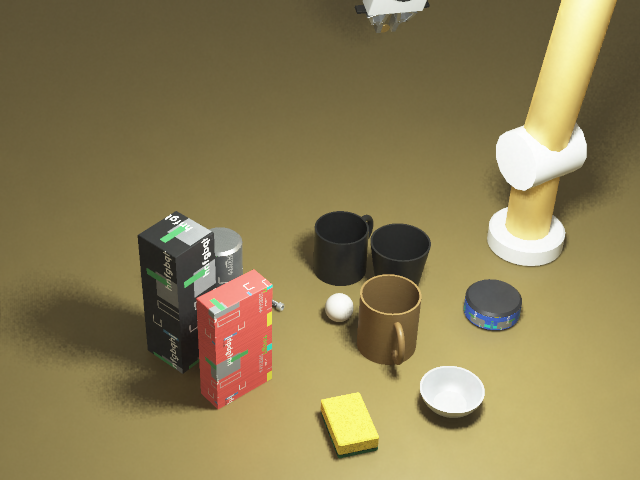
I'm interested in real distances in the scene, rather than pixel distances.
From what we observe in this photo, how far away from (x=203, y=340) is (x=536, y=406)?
0.472m

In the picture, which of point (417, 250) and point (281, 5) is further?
point (281, 5)

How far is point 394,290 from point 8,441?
57.6cm

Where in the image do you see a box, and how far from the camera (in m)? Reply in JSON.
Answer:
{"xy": [235, 338], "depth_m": 1.528}

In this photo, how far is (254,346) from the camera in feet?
5.135

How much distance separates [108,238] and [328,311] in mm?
403

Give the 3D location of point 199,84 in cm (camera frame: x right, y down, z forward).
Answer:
(-23.4, -30.2, 224.3)

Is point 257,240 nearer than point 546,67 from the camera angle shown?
No

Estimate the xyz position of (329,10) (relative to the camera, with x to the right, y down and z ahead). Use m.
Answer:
(0.021, -0.496, 2.495)

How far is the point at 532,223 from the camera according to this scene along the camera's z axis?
1.817 metres

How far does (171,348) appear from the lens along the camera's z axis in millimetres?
1621

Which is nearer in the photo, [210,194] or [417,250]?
[417,250]

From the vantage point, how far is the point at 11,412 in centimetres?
156.9

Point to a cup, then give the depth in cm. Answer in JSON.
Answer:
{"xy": [400, 248], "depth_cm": 179.0}

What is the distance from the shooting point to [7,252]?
1832mm

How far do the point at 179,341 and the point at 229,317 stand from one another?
0.132 m

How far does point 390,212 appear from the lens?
1.942 metres

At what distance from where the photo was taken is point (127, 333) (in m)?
1.696

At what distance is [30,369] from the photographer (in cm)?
163.3
